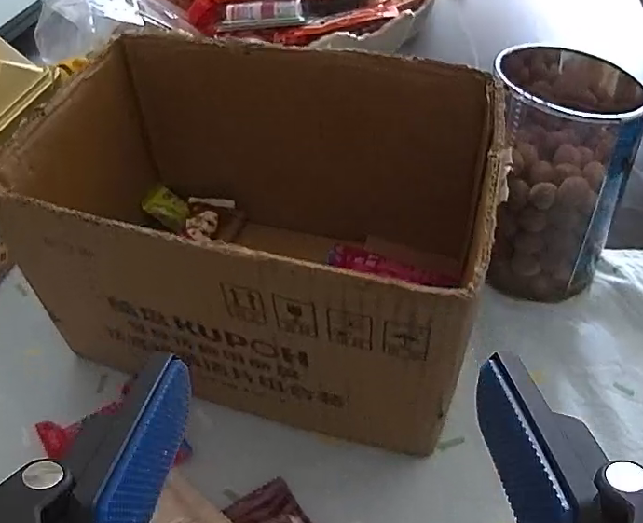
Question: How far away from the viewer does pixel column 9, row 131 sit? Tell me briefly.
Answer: The depth of pixel column 9, row 131 is 368 mm.

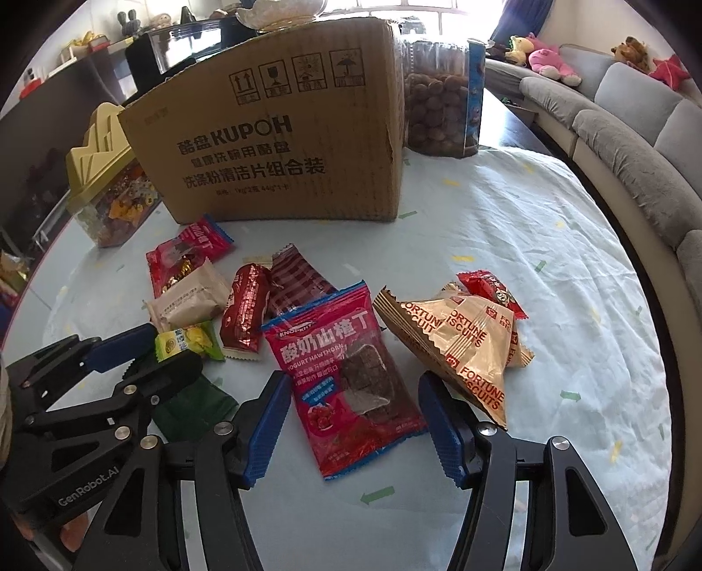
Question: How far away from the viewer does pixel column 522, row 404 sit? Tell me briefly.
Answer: The depth of pixel column 522, row 404 is 115 mm.

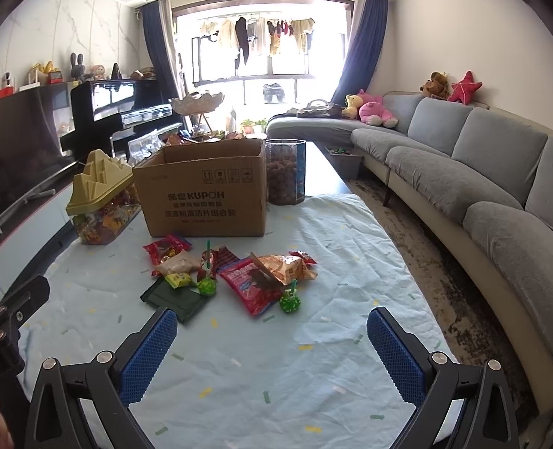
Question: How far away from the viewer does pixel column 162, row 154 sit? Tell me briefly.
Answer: The depth of pixel column 162, row 154 is 458 mm.

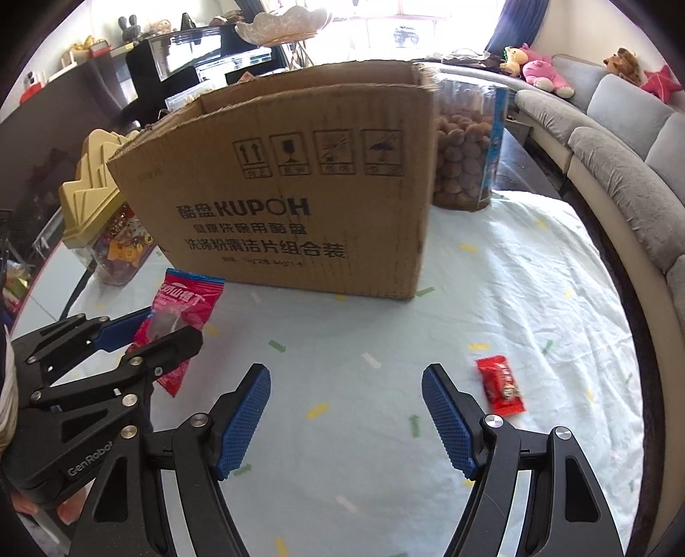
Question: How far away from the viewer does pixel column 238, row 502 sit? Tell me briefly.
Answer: The depth of pixel column 238, row 502 is 120 mm.

